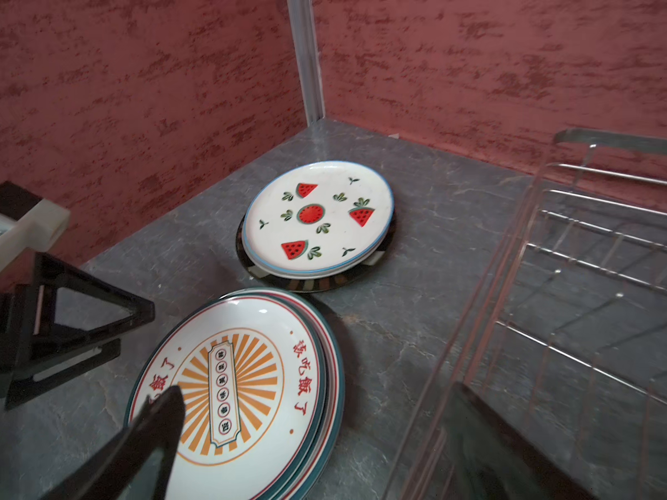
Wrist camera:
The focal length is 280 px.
real distance the point at (389, 420) to the point at (147, 108)	555 mm
the point at (457, 27) camera depth	421 mm
the point at (457, 27) / the point at (96, 387) distance	642 mm
closer: the point at (147, 108) or the point at (96, 387)	the point at (96, 387)
sensor-to-point at (124, 201) distance	483 mm
Euclidean the point at (124, 201)–the point at (470, 296)	571 mm
shallower of the point at (389, 420) and the point at (470, 296)	the point at (389, 420)
depth to the point at (312, 143)	601 mm
